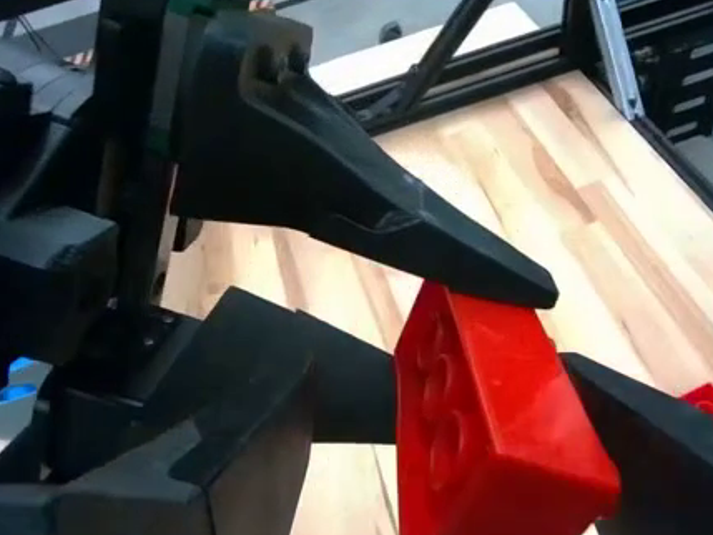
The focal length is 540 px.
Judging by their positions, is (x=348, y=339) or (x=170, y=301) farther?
(x=170, y=301)

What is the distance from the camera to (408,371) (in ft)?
0.361

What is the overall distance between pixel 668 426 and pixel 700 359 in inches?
16.26

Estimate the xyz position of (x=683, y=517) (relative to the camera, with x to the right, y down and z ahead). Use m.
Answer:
(0.040, 0.031, 0.063)

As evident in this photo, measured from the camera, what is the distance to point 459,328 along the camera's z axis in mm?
86

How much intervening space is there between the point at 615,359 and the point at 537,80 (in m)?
0.379

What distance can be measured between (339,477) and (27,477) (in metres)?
0.327

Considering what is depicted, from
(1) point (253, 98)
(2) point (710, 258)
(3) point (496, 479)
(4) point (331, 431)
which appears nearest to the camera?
(3) point (496, 479)

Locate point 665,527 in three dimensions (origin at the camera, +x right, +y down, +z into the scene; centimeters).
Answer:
(4.0, 3.4, 6.7)

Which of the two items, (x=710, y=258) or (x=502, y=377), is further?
(x=710, y=258)

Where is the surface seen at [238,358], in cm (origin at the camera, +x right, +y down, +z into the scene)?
(-2.6, 2.0, 12.1)

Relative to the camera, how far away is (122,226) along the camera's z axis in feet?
0.345

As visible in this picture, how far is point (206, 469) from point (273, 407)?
0.019m

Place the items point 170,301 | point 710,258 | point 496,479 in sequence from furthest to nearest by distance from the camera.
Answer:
point 170,301
point 710,258
point 496,479

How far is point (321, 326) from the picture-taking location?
13.6 centimetres

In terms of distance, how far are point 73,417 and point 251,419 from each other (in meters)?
0.050

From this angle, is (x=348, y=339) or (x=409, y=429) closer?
(x=409, y=429)

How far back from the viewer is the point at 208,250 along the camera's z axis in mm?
595

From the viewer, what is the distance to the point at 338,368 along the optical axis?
12.2 centimetres

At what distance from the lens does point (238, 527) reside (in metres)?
0.068

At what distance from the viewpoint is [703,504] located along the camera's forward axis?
6.0cm

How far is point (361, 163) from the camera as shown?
0.096 m

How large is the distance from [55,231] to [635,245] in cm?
49.8
